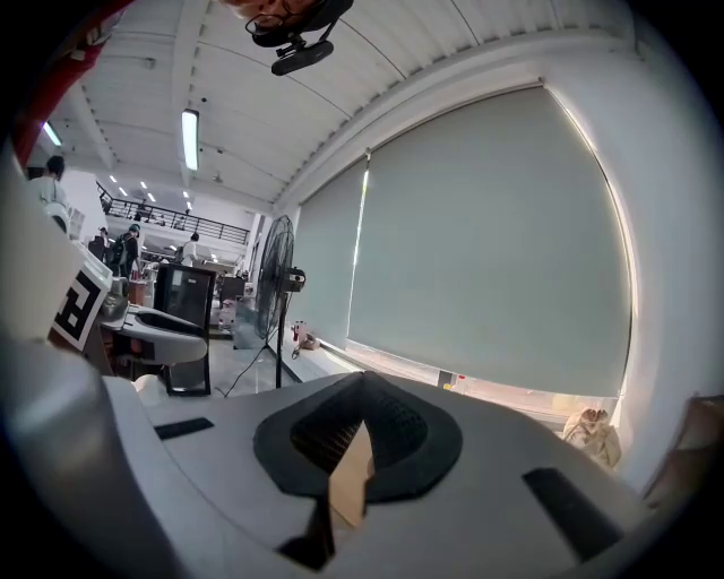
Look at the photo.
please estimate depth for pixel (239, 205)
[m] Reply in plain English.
Along the camera's viewing axis, pixel (239, 205) is 2.96 metres out.
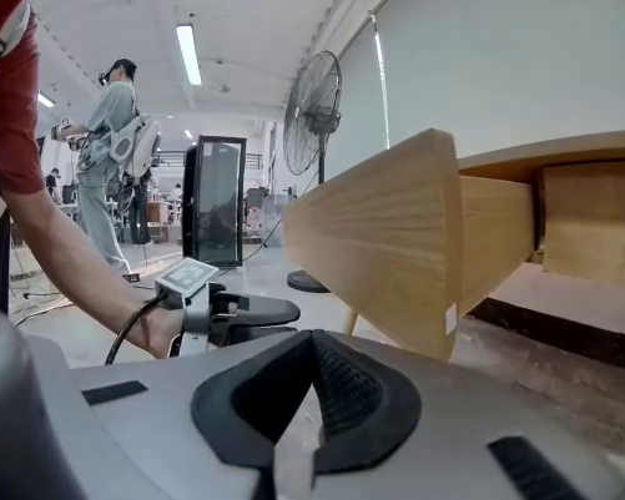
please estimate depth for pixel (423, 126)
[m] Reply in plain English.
Along the camera's viewing axis, pixel (423, 126) is 0.94 metres out.
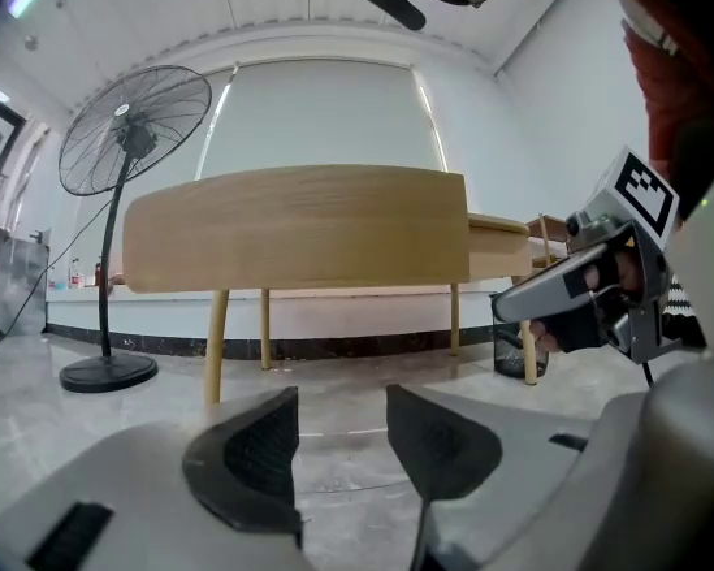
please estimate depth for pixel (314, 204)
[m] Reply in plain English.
Along the camera's viewing axis, pixel (314, 204) is 0.17 metres out.
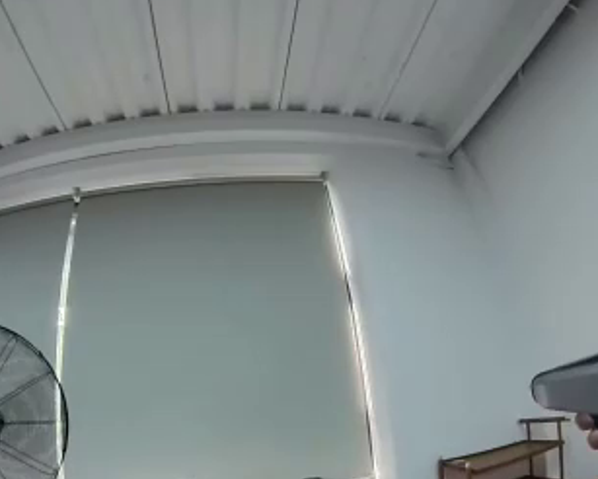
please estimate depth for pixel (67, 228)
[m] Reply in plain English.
Along the camera's viewing axis, pixel (67, 228) is 1.65 metres out.
